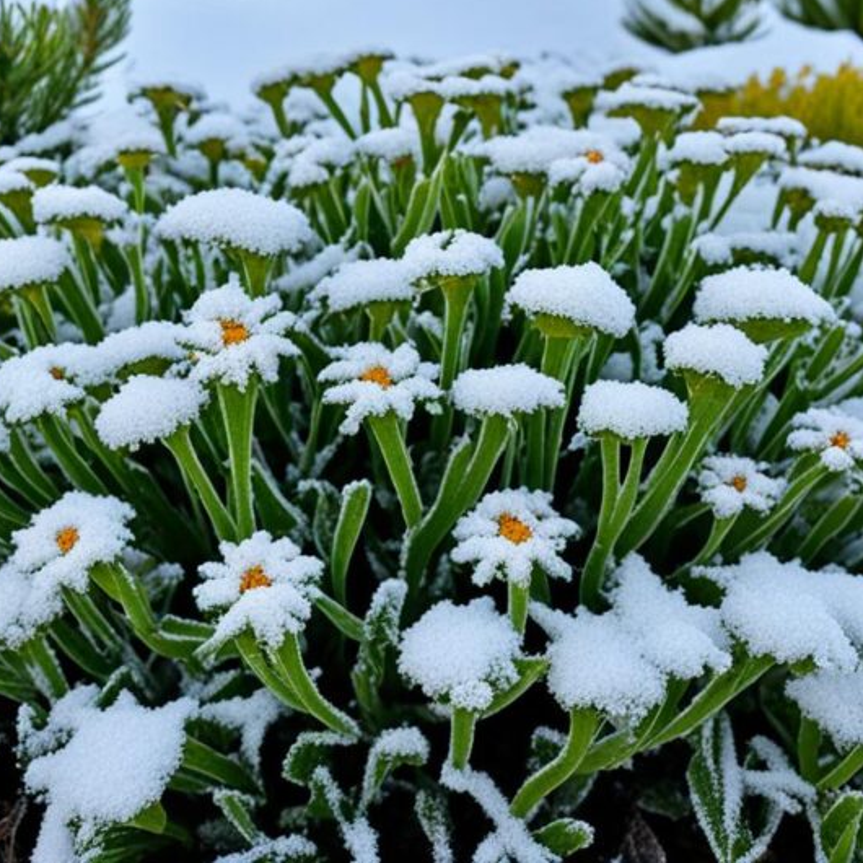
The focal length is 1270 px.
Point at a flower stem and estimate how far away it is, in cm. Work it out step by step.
Pixel: (557, 764)
Opposite edges: (518, 814), (598, 714)
Size in pixels = sqrt((598 - 518)^2 + (814 - 714)^2) = 128 px
Physical size: about 4.2 cm
Distance = focal length * physical size / size in pixels = 1270 * 4.2 / 128 = 41.7 cm
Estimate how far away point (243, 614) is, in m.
0.367
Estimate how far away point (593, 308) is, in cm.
39.9
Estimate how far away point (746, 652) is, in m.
0.406
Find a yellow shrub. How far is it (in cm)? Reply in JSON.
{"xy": [850, 116], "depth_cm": 89.2}
